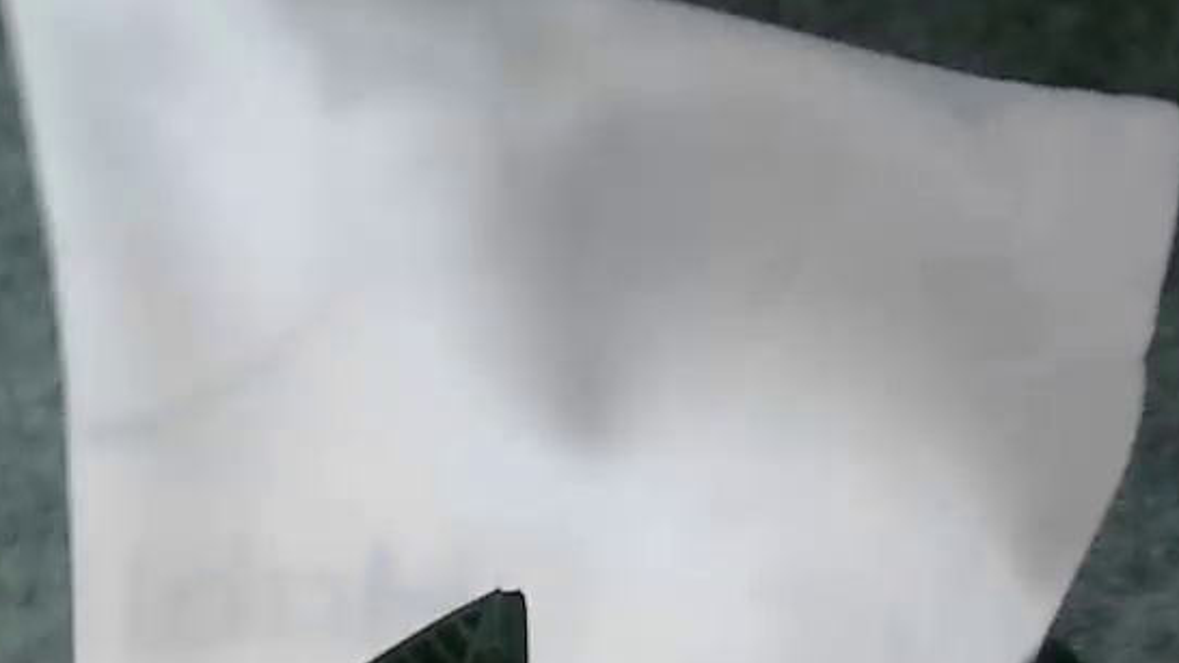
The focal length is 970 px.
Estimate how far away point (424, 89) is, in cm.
14.6
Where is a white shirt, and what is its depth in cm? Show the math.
Location: (594, 333)
Edge pixels: (67, 411), (1076, 570)
Apparent span = sqrt((1076 - 67)**2 + (570 - 411)**2) = 1021 px
Real span ~ 17.3 cm
Distance from the camera = focal length * real span / apparent span = 970 * 17.3 / 1021 = 16.4 cm
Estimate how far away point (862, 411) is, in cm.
15.7
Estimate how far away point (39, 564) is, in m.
0.18
